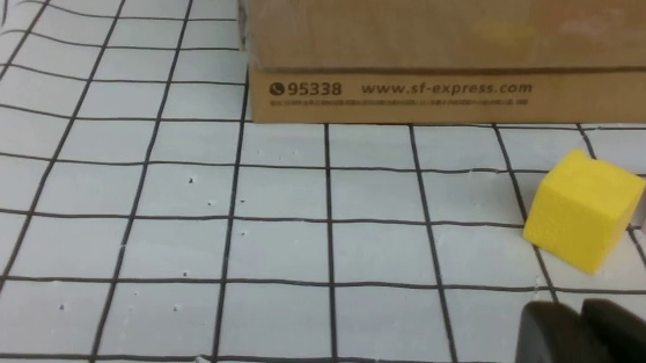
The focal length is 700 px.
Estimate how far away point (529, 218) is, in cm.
33.6
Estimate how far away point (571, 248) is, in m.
0.327
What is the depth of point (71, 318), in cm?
30.4
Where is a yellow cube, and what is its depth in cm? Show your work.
Location: (584, 209)
Opposite edges: (558, 255), (605, 162)
Size in the image = √((605 − 558)² + (255 − 162)²) = 104 px
Real size ≈ 4.9 cm
Depth = focal length × real size ÷ size in the image = 700 × 4.9 ÷ 104 = 33.0 cm
